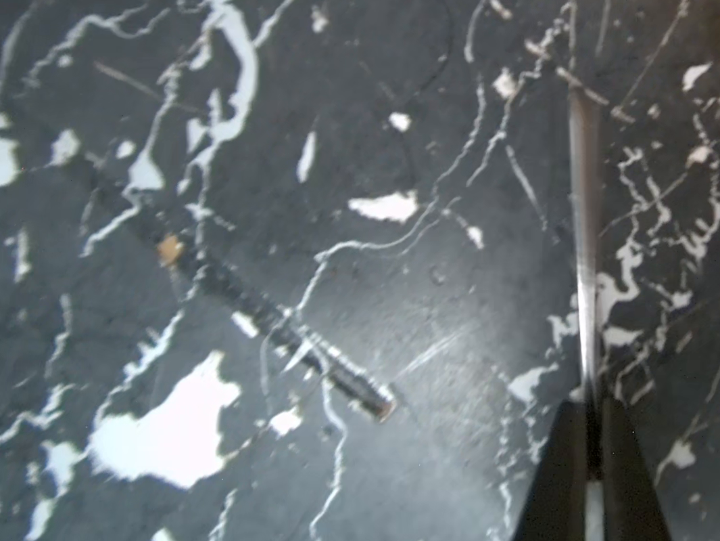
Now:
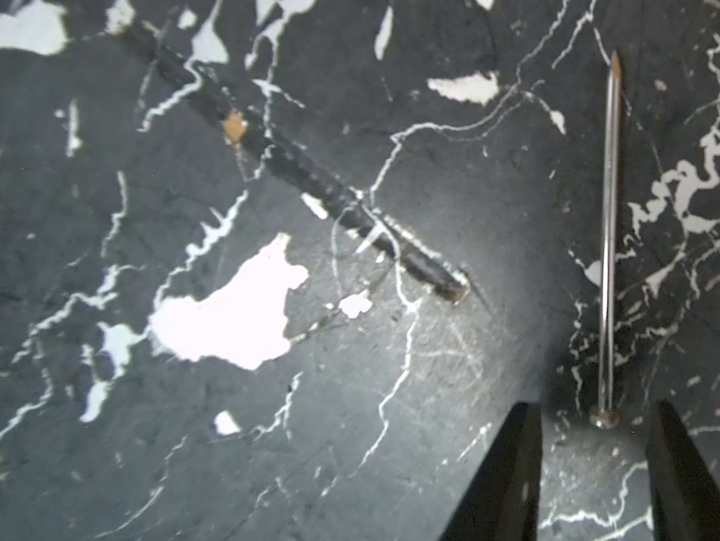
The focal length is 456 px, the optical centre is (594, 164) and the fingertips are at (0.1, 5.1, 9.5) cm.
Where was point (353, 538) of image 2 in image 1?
out of view
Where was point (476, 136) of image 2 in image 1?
[396, 253]
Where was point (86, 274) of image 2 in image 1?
[32, 394]
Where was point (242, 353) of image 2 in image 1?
[177, 471]
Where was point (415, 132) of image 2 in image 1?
[338, 251]
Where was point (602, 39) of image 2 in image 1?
[515, 156]
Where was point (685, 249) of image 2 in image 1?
[608, 362]
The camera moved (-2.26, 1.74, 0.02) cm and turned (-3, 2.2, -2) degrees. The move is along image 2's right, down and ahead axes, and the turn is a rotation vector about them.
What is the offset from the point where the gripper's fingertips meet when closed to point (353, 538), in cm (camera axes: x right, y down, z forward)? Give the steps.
Match in image 1: out of view, so can't triangulate
Depth ≈ 11.2 cm
Right of the camera ≈ -5.9 cm
Down from the camera ≈ 8.6 cm
From the fingertips = (right, down, depth) − fingertips = (-5.9, 8.6, 11.2) − (0.1, 5.1, 9.5) = (-6.0, 3.5, 1.7) cm
Is that point where the fingertips would close? no
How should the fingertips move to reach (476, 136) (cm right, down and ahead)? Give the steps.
Match in image 1: (396, 253)
Lens distortion: small
With the camera's turn undone = (396, 253) rotated by (3, -2.2, 2) degrees = (374, 222)
Parallax in x = 374 − 476 = -102 px
Pixels from centre = 374 − 594 = -220 px
Depth = (focal length × move right − pixels from centre × move ahead) ÷ parallax = (456 × (-2.26) − (-220) × 0.02) ÷ (-102) = (-1030.56 − (-4.4)) ÷ (-102) = -1026.16 ÷ (-102) = 10.1 cm
Right of the camera = (x − centre x) × depth ÷ focal length = (476 − 594) × 10.1 ÷ 456 = -2.6 cm
Down from the camera = (y − centre y) × depth ÷ focal length = (136 − 164) × 10.1 ÷ 456 = -0.6 cm
From the fingertips = (right, down, depth) − fingertips = (-2.6, -0.6, 10.1) − (0.1, 5.1, 9.5) = (-2.7, -5.7, 0.6) cm
Is that point where the fingertips would close? no
